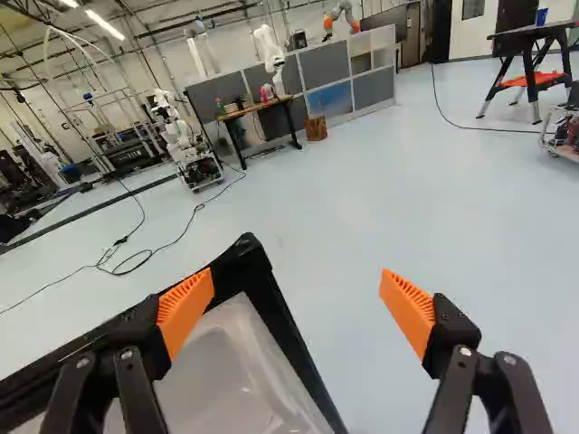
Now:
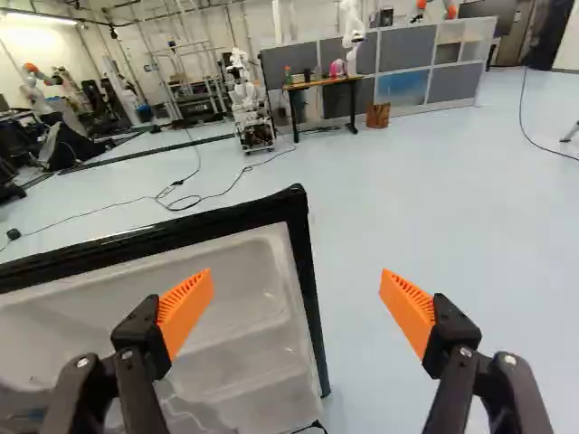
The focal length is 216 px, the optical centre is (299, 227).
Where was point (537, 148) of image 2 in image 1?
[460, 129]
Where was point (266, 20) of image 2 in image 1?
[186, 59]
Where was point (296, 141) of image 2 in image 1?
[244, 168]
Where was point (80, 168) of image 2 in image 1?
[2, 251]
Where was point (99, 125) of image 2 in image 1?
[19, 197]
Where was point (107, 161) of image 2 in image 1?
[33, 235]
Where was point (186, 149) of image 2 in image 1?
[125, 201]
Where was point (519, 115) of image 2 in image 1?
[435, 104]
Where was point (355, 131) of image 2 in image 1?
[300, 147]
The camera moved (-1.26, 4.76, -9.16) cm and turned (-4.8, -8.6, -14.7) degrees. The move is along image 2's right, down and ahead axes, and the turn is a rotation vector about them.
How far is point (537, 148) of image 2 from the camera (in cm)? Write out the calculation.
Same point in image 1: (460, 129)
Lens distortion: too large to triangulate
Depth by eye ≈ 211.4 cm
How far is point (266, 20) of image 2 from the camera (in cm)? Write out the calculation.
Same point in image 1: (186, 59)
Lens distortion: small
Corrected for the turn = (186, 59) rotated by (4.8, 8.6, 14.7) degrees = (266, 18)
Shift in y = 18 - 20 = -2 px, too small to triangulate
Depth by eye ≈ 571.0 cm
